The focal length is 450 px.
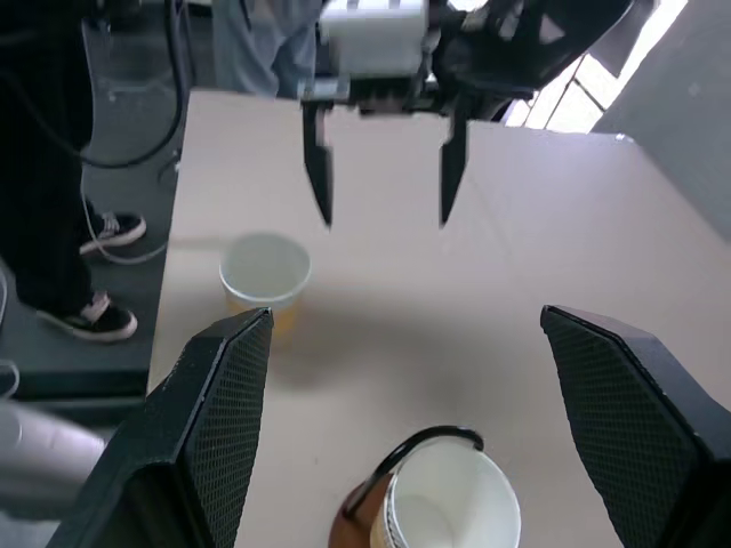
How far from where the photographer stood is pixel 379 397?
1.274 feet

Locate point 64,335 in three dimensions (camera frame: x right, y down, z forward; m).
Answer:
(-0.754, 0.157, 1.132)

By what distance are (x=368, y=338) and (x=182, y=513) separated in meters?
0.37

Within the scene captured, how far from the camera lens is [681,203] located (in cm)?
73.1

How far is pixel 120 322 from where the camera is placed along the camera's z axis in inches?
45.14

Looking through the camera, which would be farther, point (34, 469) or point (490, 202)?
point (490, 202)

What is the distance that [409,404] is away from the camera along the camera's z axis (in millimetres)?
389

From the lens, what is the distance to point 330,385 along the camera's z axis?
1.267 ft

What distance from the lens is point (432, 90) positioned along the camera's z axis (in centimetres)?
26.5

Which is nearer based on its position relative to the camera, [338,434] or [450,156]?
[450,156]

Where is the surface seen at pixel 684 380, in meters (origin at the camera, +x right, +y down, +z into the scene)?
(0.049, 0.016, 0.067)

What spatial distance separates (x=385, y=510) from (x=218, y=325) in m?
0.21

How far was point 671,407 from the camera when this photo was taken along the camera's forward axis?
6.4cm

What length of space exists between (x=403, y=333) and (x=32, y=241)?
0.85 m

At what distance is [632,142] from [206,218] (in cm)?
78.2

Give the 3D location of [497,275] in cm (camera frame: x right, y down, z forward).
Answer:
(15.9, 0.2, 52.1)

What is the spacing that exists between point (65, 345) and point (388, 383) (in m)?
1.05

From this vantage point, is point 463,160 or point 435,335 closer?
point 463,160

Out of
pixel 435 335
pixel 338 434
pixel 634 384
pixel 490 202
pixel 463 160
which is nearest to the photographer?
pixel 634 384

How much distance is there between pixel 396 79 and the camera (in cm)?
24.1

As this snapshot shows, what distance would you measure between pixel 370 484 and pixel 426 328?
0.693ft

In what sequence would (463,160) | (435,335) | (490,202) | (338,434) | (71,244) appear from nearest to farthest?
(463,160)
(338,434)
(435,335)
(490,202)
(71,244)

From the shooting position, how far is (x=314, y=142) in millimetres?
277
